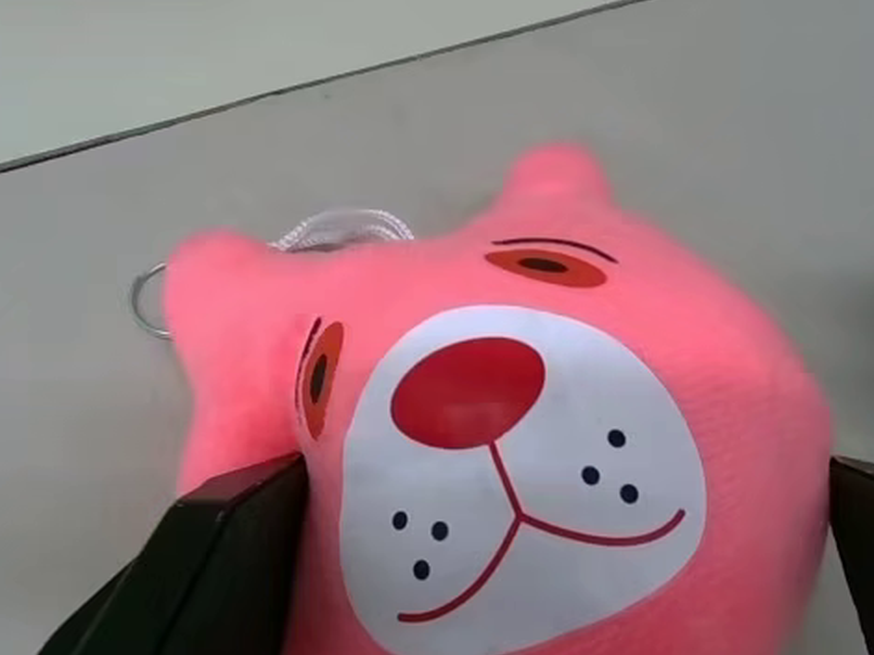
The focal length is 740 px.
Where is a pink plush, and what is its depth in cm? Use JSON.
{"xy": [563, 440], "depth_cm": 8.2}
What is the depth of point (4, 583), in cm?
11.1
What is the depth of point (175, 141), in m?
0.151
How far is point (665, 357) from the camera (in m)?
0.085
